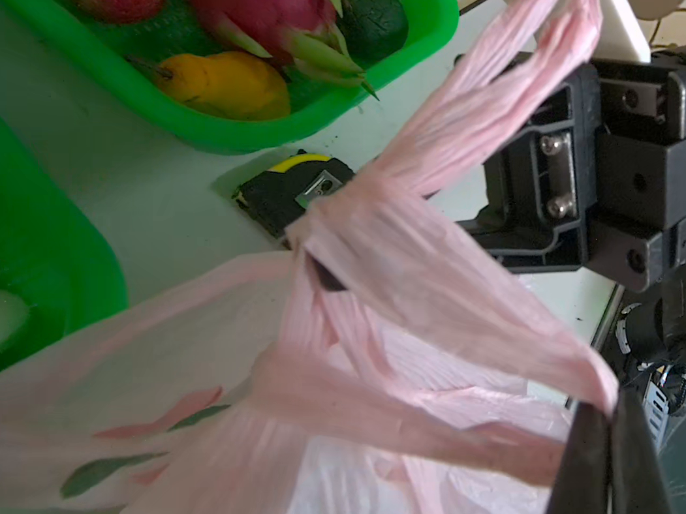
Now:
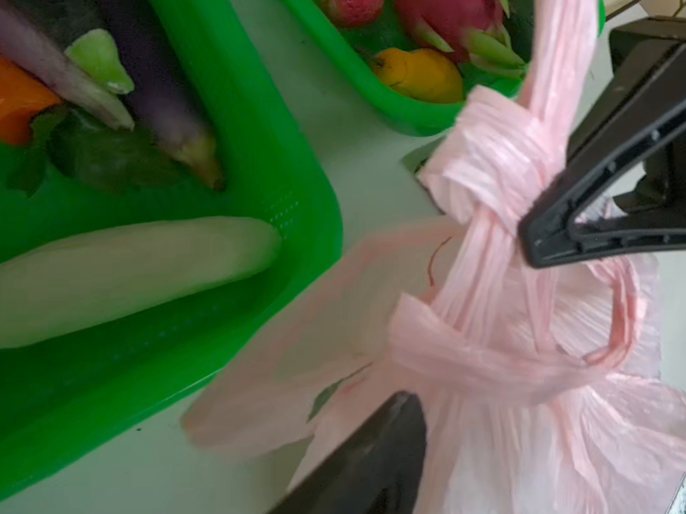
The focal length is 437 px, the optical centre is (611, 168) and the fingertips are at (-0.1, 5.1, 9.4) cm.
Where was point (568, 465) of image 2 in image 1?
out of view
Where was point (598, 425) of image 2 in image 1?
[469, 477]
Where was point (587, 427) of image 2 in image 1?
[456, 484]
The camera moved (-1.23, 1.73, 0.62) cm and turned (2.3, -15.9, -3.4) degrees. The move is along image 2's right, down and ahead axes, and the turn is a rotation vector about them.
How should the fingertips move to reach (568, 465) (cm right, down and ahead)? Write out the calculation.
In image 1: out of view, so can't triangulate
Depth by eye ~ 15.2 cm
Right of the camera ~ -1.5 cm
Down from the camera ~ 9.7 cm
Offset = (right, down, depth) - fingertips = (-1.5, 9.7, 15.2) - (-0.1, 5.1, 9.4) = (-1.4, 4.6, 5.8) cm
If I closed now, would that point be between the fingertips? no
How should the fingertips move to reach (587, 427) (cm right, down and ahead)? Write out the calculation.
In image 1: (456, 484)
Lens distortion: small, but non-square pixels can throw off triangulation
Depth by eye ~ 16.2 cm
Right of the camera ~ -0.9 cm
Down from the camera ~ 9.0 cm
Offset = (right, down, depth) - fingertips = (-0.9, 9.0, 16.2) - (-0.1, 5.1, 9.4) = (-0.8, 3.9, 6.8) cm
If I closed now, would that point be between the fingertips? no
